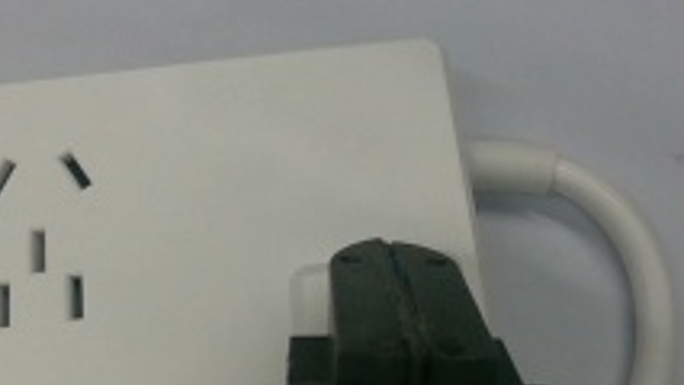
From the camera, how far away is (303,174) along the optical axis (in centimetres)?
12.6

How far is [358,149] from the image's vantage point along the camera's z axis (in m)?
0.128

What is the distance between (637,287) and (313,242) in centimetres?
6.7

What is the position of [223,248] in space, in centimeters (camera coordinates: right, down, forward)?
(-2.1, 1.0, 12.2)

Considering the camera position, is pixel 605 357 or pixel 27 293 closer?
pixel 27 293

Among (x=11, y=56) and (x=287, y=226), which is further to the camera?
(x=11, y=56)

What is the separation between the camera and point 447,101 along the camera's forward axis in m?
0.132

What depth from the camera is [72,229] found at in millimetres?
123

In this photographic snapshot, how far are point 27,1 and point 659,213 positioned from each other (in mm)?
152

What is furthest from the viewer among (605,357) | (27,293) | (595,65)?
(595,65)

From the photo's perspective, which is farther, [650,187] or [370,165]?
[650,187]

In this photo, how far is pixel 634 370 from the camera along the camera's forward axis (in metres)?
0.134

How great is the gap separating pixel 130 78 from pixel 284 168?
35mm

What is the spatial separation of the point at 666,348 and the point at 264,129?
0.287 feet

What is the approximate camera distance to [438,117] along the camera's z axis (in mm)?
130

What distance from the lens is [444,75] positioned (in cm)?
13.4

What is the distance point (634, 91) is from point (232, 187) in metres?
0.093

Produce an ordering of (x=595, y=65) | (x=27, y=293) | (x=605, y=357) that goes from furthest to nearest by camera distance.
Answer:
(x=595, y=65) > (x=605, y=357) > (x=27, y=293)

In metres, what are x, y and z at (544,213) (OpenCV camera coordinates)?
(0.043, 0.005, 0.149)

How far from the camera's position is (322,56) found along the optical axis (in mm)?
135

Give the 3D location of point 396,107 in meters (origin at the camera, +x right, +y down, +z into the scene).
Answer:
(0.010, -0.015, 0.131)

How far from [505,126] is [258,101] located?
57 millimetres

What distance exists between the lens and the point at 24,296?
118 millimetres
